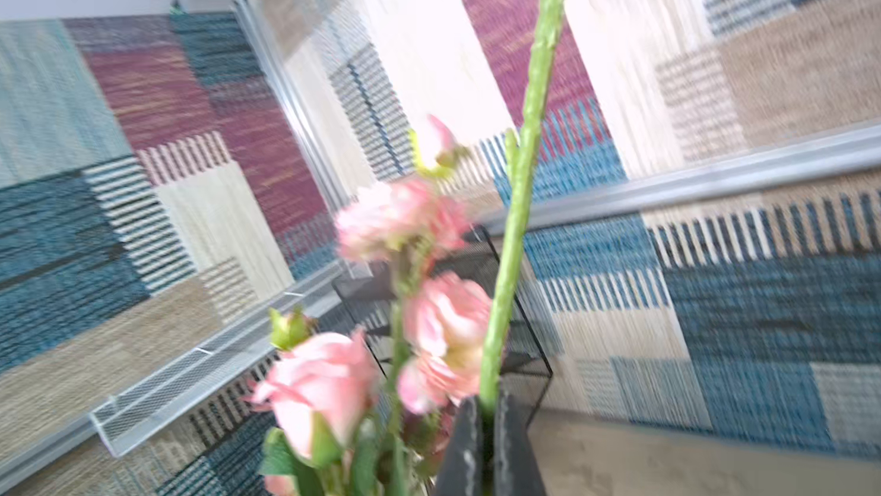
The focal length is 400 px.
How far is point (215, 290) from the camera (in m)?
0.724
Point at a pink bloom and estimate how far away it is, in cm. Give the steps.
Location: (320, 379)
Opposite edges: (293, 349), (357, 425)
Apparent size = √((357 - 293)² + (425 - 349)²) = 99 px
Real size ≈ 5.3 cm
Distance from the camera = focal length × real size / apparent size = 400 × 5.3 / 99 = 21.4 cm
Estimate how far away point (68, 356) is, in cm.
57.5
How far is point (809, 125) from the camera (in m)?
0.417
